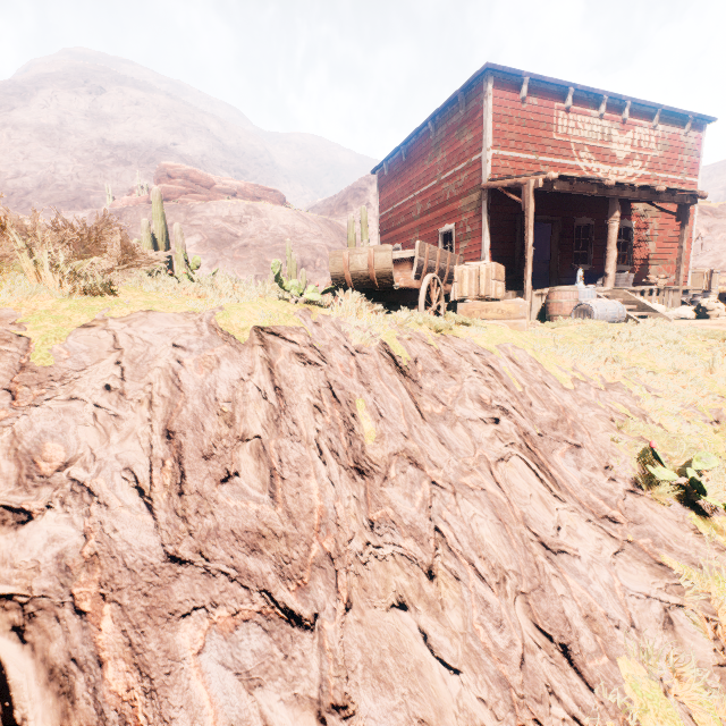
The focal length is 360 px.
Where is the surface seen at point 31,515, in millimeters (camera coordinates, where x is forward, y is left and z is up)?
(1204, 1101, -506)

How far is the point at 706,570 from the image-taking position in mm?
2482

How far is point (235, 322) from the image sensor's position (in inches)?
91.9

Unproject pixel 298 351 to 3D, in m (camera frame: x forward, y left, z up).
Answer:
(2.49, 0.44, 0.08)

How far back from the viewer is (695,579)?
2443 millimetres

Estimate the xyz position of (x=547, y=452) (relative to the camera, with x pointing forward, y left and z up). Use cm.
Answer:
(319, -162, -78)

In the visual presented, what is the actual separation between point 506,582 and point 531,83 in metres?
13.5

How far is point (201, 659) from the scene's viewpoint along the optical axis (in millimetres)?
1196

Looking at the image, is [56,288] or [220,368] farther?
[56,288]

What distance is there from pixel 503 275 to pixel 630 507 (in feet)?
15.1

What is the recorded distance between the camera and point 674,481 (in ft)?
9.91

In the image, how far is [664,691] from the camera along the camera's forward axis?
191 centimetres

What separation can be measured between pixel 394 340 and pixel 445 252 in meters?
4.40

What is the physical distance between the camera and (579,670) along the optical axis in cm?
186

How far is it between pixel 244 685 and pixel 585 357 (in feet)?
15.5

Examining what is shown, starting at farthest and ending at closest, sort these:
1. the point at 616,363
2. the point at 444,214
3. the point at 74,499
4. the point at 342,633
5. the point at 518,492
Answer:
the point at 444,214, the point at 616,363, the point at 518,492, the point at 342,633, the point at 74,499

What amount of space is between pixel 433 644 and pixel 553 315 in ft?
28.4

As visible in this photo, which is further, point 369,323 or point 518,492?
point 369,323

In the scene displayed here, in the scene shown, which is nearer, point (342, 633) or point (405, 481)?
point (342, 633)

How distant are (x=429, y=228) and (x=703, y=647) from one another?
529 inches

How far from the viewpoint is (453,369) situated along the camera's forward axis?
3562 mm

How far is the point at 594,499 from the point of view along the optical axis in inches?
117

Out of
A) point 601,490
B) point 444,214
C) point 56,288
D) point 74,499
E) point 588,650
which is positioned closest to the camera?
point 74,499
